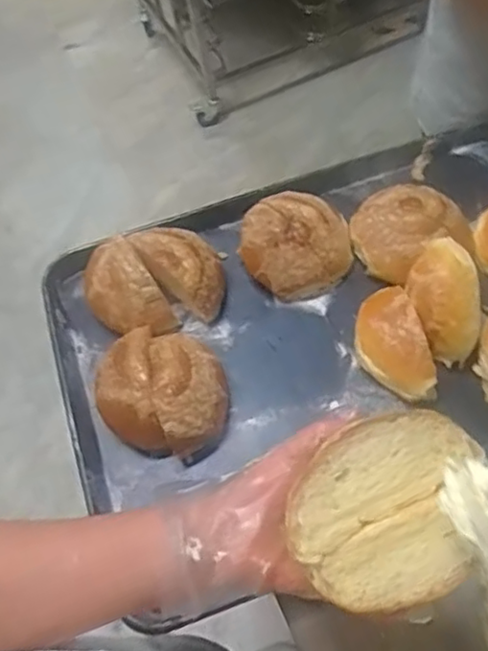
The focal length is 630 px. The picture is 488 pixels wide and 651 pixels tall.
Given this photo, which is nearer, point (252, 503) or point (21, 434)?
point (252, 503)

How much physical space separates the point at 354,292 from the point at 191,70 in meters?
1.611

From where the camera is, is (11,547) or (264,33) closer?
(11,547)

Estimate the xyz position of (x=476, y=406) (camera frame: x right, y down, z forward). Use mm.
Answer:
(236, 81, 629)

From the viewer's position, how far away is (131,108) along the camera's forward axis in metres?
2.117

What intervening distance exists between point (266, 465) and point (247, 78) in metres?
1.785

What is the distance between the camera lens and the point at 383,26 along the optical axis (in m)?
1.974

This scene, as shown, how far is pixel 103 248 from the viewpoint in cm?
69.7

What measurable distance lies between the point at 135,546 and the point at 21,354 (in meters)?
1.344

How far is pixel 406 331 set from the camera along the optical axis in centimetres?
61.8

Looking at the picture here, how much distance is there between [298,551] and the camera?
15.35 inches

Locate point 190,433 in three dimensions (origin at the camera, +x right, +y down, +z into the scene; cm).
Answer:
(-4.7, 9.7, 60.5)

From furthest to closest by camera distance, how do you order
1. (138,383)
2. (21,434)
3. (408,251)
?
(21,434) > (408,251) > (138,383)

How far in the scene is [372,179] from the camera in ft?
2.556

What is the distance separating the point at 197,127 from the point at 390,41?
70.4 cm

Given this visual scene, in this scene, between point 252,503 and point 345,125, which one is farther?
point 345,125

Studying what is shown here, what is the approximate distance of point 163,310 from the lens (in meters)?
0.669

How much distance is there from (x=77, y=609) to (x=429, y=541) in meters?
0.212

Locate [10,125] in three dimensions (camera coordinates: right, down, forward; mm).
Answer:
(-739, -647, 2076)

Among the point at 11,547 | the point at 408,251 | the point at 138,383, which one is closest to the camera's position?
the point at 11,547

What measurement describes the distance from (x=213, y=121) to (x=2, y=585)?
1848 millimetres

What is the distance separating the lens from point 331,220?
69.2cm

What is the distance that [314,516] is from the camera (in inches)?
15.50
